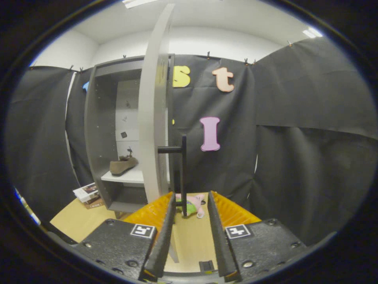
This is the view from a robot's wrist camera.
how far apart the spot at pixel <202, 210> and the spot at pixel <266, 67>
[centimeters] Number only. 137.6
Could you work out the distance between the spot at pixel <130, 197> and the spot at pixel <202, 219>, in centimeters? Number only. 46.1
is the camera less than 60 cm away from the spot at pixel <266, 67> no
